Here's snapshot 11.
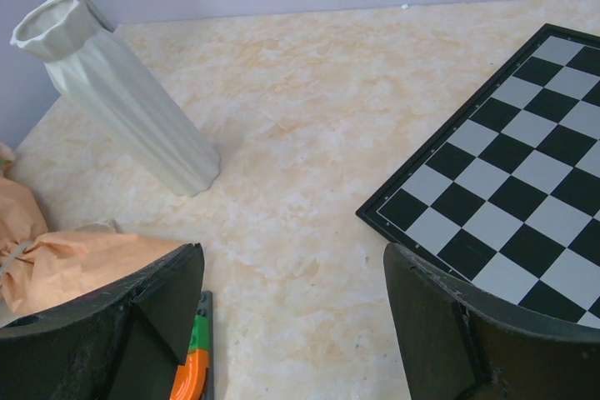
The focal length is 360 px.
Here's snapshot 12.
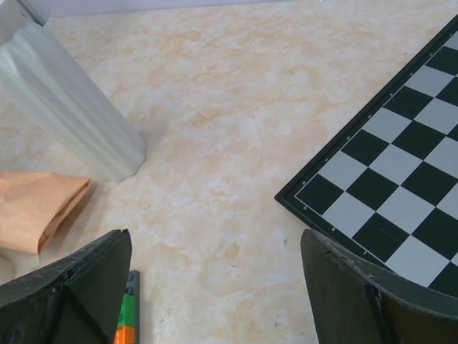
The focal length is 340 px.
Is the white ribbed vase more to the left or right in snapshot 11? left
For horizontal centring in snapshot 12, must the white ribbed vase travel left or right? right
